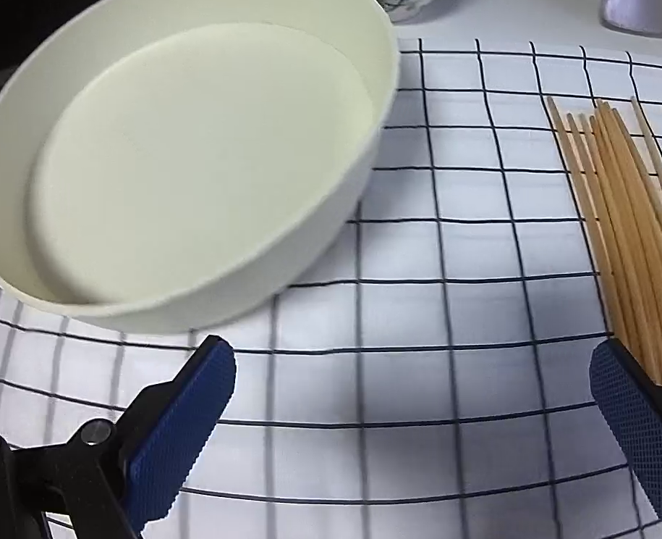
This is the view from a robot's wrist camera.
* **the surface at (189, 85) observed depth (centimetres):** 29.8
* **the surface at (139, 314) observed depth (centimetres):** 17.3
* **depth excess of the surface at (651, 42) over the surface at (576, 257) (centimetres):** 9.1
* **depth diff the surface at (385, 50) - the surface at (490, 512) (centimetres):** 4.4
* **the surface at (282, 366) depth (from camera) (centimetres):** 22.8
* **the surface at (576, 257) to the surface at (385, 50) dist (centimetres):** 16.8
